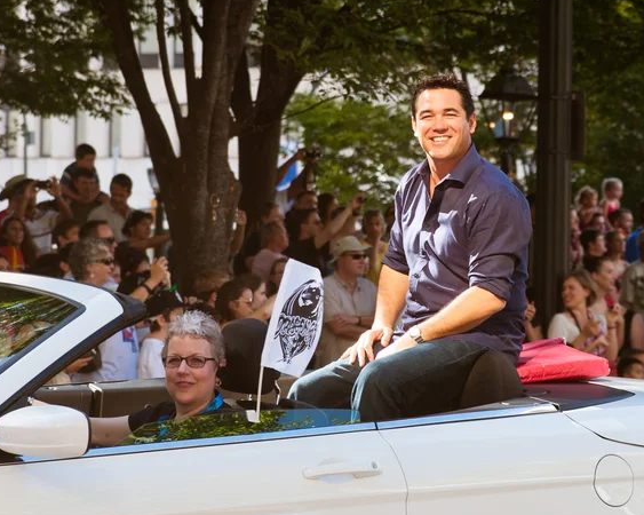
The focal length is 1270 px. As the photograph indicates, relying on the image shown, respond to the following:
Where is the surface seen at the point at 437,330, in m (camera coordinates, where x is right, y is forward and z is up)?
(0.39, 4.34, -0.25)

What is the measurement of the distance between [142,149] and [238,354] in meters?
51.9

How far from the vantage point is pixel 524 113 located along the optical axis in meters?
16.2

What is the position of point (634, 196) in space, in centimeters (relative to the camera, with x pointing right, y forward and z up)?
(654, 2664, 128)

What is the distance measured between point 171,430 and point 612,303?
7533mm

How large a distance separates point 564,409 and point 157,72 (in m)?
52.9

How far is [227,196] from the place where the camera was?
1034cm

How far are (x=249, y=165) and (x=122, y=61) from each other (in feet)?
13.6

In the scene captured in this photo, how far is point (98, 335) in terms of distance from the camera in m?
3.48

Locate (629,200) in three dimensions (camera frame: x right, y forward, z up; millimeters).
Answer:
(6431, 26594, 1184)

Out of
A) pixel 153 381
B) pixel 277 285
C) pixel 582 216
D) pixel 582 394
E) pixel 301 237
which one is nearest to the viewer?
pixel 582 394

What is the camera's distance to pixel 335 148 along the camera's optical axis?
92.5ft

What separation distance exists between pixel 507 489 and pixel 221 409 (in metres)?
1.10

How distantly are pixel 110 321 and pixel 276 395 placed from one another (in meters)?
1.20

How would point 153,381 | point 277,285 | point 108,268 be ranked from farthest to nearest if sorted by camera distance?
1. point 277,285
2. point 108,268
3. point 153,381

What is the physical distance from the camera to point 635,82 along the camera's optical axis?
2384cm

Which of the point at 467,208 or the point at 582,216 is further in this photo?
the point at 582,216

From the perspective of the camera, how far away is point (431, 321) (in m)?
4.38

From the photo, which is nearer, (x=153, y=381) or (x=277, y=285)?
(x=153, y=381)

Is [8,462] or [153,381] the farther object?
[153,381]

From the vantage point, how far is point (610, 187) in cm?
1611

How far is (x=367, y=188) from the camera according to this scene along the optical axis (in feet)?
87.3

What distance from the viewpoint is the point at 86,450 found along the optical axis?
10.8ft
